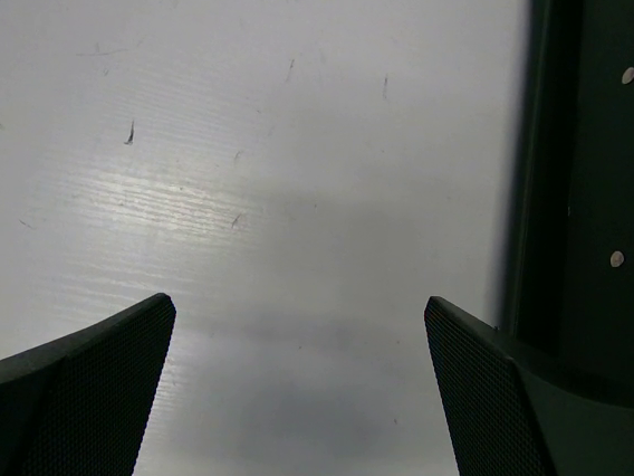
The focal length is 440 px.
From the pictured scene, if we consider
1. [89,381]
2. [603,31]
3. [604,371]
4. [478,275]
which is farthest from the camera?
[478,275]

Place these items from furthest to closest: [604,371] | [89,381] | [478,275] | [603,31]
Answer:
[478,275] > [603,31] > [604,371] > [89,381]

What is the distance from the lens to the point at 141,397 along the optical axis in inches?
4.76

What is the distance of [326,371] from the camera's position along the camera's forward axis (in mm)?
272

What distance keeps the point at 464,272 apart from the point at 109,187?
23.1cm

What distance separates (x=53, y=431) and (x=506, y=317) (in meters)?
0.284

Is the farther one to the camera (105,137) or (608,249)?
(105,137)

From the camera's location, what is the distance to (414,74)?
30.0 centimetres

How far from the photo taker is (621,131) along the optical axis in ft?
0.731

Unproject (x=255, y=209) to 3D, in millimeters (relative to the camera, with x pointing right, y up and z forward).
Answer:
(-38, 17, 271)

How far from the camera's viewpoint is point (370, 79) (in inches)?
11.54

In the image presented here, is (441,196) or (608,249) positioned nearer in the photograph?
(608,249)

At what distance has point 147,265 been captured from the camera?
256 millimetres

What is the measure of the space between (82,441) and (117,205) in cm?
18.8

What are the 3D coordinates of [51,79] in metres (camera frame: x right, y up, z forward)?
(-0.154, 0.092, 0.254)

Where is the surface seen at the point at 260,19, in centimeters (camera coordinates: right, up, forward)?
(-3.6, 13.9, 28.2)

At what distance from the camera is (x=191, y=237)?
10.32 inches

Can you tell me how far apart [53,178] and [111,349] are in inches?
7.39

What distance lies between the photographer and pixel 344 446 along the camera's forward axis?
271 millimetres

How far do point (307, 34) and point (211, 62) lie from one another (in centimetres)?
6.5

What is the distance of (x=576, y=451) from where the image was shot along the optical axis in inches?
2.46

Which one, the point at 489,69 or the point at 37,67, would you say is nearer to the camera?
the point at 37,67

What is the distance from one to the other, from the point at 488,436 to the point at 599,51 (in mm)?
243
